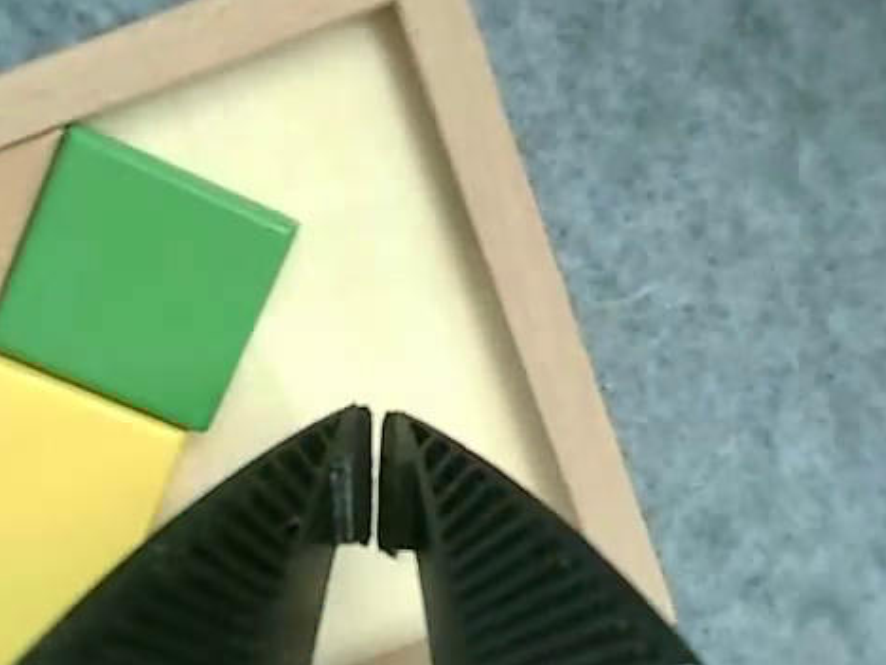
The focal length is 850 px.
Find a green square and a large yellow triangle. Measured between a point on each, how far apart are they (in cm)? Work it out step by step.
Green square: at (146, 266), depth ≈ 12.5 cm
Large yellow triangle: at (8, 484), depth ≈ 13.0 cm
Difference in the image plane ≈ 4.0 cm
Depth difference = 13.0 - 12.5 = 0.5 cm
Total distance = √(difference in the image plane² + depth difference²) = √(4.0² + 0.5²) = 4.0 cm
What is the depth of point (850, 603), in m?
0.15
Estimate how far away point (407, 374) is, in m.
0.14
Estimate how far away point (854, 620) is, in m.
0.15
